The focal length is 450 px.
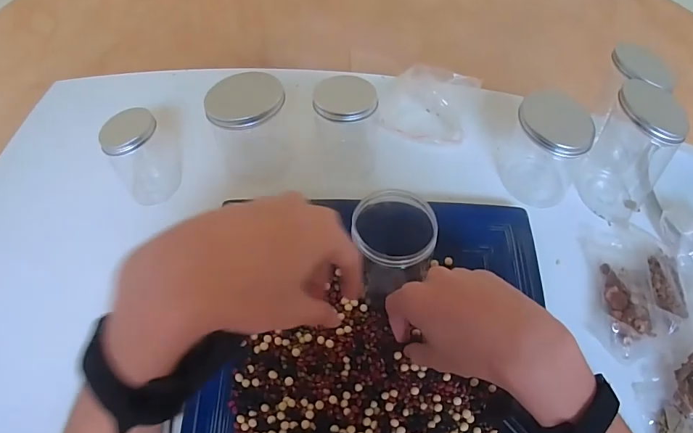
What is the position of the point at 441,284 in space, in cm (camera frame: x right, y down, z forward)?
(6.4, 4.4, 29.3)

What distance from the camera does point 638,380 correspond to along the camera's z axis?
0.346 metres

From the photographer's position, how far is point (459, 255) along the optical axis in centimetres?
42.6

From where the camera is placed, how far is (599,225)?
454mm

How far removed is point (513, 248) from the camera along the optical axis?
1.364 feet

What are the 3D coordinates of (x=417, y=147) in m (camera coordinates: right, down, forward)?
(0.083, -0.082, 0.513)

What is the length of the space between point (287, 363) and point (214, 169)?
26.1 cm

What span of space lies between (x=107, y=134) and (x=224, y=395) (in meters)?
0.294

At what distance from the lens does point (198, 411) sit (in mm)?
324

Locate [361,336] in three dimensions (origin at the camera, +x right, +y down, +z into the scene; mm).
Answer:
(13, 100, 363)

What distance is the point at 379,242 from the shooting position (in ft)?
1.340

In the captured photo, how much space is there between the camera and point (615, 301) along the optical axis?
381 millimetres

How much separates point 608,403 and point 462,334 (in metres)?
0.109

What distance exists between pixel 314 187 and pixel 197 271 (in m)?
0.307

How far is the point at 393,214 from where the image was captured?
15.90 inches

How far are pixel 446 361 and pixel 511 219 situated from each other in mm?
207

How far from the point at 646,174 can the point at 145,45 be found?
1339mm

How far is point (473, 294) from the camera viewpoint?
0.276 m
